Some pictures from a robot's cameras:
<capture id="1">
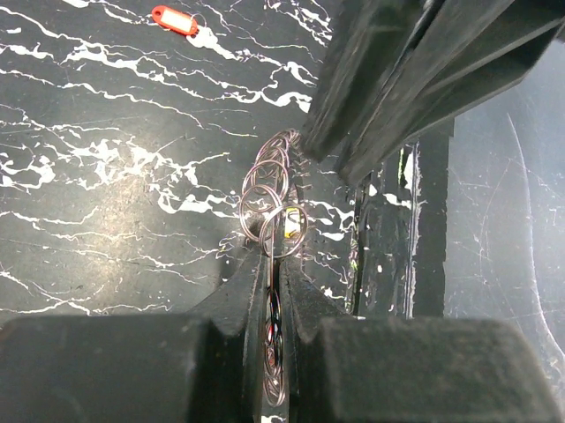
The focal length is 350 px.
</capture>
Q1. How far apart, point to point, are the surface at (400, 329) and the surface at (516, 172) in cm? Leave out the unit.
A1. 60.4

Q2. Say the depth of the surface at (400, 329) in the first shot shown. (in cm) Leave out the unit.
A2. 3.3

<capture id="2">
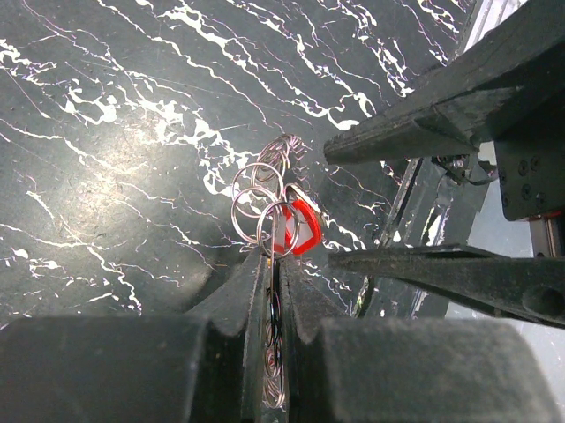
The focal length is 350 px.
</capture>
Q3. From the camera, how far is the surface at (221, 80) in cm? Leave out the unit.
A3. 35.0

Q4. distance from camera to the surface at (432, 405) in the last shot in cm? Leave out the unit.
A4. 2.9

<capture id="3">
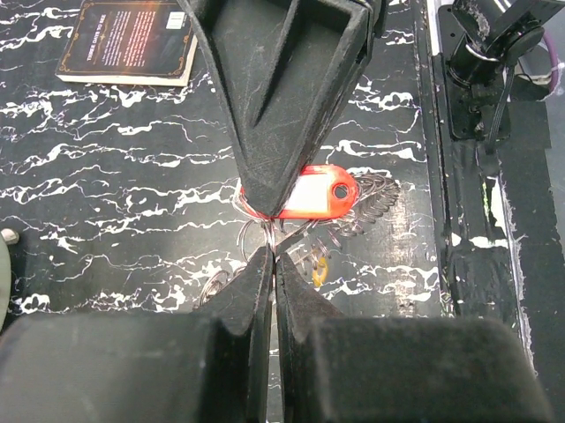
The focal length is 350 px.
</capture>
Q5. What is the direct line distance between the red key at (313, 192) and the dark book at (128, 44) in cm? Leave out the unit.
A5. 52.0

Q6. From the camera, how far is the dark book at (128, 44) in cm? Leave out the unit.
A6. 52.6

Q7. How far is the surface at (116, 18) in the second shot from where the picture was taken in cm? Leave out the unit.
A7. 31.2

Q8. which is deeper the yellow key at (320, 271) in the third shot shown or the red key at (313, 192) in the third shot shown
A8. yellow key

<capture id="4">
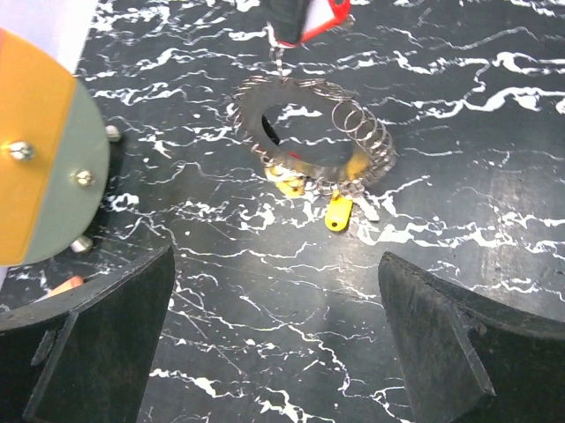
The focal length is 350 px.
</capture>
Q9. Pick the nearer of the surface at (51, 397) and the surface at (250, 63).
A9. surface at (51, 397)

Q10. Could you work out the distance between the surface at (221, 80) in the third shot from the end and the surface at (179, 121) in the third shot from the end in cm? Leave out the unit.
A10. 6.4

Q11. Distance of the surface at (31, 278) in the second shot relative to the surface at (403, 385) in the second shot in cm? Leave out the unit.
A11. 30.8

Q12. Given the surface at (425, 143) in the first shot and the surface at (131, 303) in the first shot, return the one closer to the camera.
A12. surface at (131, 303) in the first shot

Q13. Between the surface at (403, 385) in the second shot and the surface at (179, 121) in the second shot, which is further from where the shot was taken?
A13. surface at (179, 121) in the second shot

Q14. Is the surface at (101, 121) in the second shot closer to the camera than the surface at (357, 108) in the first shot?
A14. No

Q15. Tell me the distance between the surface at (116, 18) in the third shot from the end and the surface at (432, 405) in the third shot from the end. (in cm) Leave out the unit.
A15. 37.9

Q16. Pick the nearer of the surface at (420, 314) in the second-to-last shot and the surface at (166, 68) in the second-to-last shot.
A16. surface at (420, 314) in the second-to-last shot

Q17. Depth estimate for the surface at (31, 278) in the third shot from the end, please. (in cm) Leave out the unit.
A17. 26.3

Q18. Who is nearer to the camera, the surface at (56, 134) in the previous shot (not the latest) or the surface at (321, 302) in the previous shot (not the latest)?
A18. surface at (321, 302) in the previous shot (not the latest)

